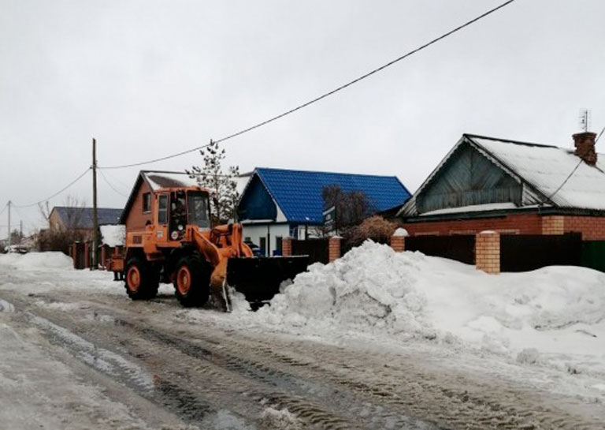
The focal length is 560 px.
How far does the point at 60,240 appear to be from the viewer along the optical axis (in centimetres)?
4422

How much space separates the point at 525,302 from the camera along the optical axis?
9.73 meters

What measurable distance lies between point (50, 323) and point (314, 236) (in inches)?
711

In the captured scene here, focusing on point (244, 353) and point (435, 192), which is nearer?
point (244, 353)

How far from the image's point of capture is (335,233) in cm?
2405

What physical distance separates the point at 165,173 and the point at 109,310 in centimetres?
2708

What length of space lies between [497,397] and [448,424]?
109 centimetres

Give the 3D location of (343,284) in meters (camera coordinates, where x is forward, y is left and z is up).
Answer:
(10.91, -0.79, -1.35)

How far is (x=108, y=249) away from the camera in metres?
35.5

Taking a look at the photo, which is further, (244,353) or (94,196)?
(94,196)

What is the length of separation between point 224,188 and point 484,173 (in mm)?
15611

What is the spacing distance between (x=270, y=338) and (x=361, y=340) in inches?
58.4

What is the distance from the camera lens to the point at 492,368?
278 inches

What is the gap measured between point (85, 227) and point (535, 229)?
59673 millimetres

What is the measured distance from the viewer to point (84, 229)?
62656 mm

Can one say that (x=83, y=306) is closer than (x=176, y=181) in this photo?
Yes

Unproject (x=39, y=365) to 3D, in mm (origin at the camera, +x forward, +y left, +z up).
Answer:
(7176, 3355, -1921)

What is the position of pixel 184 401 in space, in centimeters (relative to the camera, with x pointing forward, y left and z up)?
(561, 117, -186)

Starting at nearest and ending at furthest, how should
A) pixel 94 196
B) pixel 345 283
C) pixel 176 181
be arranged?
1. pixel 345 283
2. pixel 94 196
3. pixel 176 181

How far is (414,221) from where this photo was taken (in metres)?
22.2

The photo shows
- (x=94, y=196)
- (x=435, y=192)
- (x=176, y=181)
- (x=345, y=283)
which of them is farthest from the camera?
(x=176, y=181)

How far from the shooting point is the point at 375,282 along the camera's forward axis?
1051cm

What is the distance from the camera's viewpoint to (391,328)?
31.3ft
